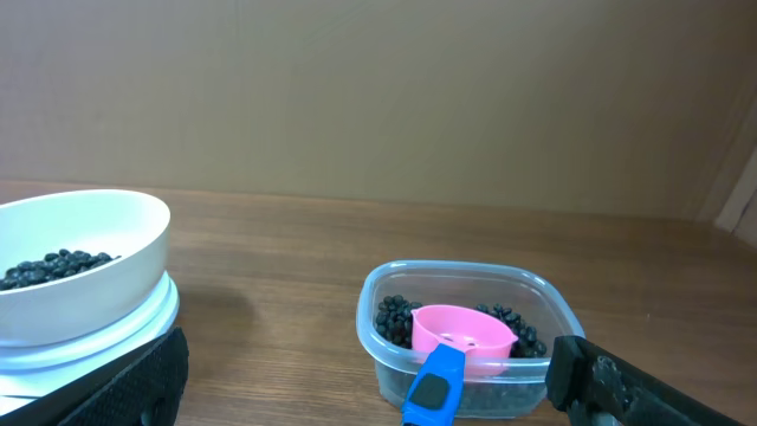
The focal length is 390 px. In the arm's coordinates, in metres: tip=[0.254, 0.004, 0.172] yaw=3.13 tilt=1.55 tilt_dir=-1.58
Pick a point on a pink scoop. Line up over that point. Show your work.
Pink scoop: at (461, 327)
Where the gripper would land: below the picture
Offset right in the picture ≈ 0.078 m
Offset up in the picture ≈ 0.175 m
Picture right, in the arm's axes = (cos(yaw), sin(yaw)) = (cos(3.13), sin(3.13)) = (-1.000, 0.012)
Picture up, in the arm's axes = (-sin(yaw), cos(yaw)) = (-0.012, -1.000)
Move = offset right × picture right + offset up × picture up = 0.078 × (-1.000, 0.012) + 0.175 × (-0.012, -1.000) = (-0.080, -0.174) m
Target = tip + move = (0.254, 0.004) + (-0.080, -0.174) = (0.174, -0.170) m
Length of the move = √((-0.080)² + (-0.174)²) = 0.192 m
Lined up before the move (within 0.02 m)? 0.192 ≥ 0.02, so no
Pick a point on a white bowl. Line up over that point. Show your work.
White bowl: at (111, 220)
Where the gripper would land: below the picture
Offset right in the picture ≈ -0.256 m
Offset up in the picture ≈ 0.261 m
Picture right, in the arm's axes = (cos(yaw), sin(yaw)) = (cos(3.13), sin(3.13)) = (-1.000, 0.012)
Picture up, in the arm's axes = (-sin(yaw), cos(yaw)) = (-0.012, -1.000)
Move = offset right × picture right + offset up × picture up = -0.256 × (-1.000, 0.012) + 0.261 × (-0.012, -1.000) = (0.253, -0.264) m
Target = tip + move = (0.254, 0.004) + (0.253, -0.264) = (0.507, -0.260) m
Length of the move = √(0.253² + (-0.264)²) = 0.366 m
Lined up before the move (within 0.02 m)? 0.366 ≥ 0.02, so no
